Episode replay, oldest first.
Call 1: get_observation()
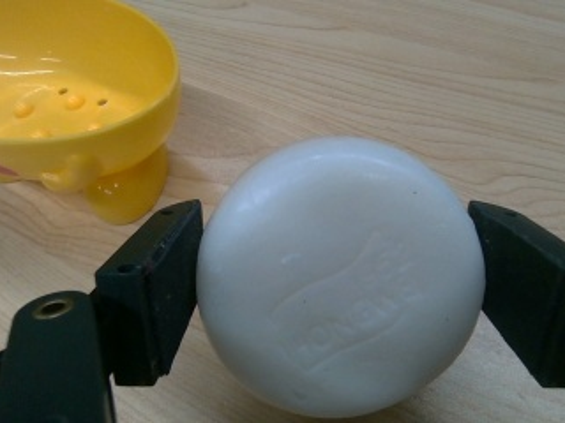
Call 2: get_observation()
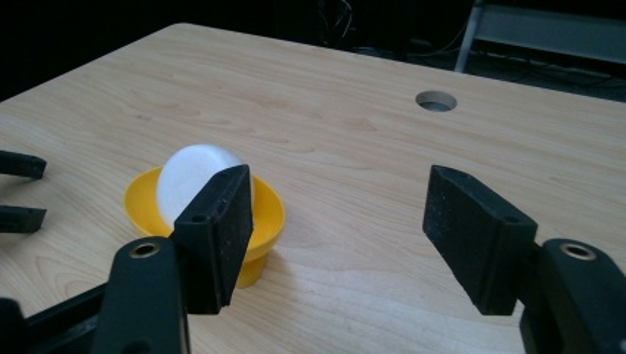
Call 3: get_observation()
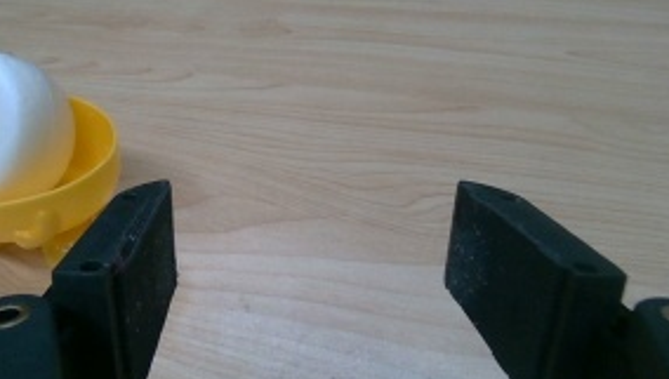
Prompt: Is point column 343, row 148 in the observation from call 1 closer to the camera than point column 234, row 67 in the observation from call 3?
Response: yep

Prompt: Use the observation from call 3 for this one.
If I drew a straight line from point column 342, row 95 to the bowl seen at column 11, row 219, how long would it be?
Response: around 18.8 centimetres

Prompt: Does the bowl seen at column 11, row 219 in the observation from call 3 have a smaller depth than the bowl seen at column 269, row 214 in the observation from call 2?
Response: yep

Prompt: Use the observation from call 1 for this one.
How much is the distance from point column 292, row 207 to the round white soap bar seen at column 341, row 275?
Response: around 1.7 centimetres

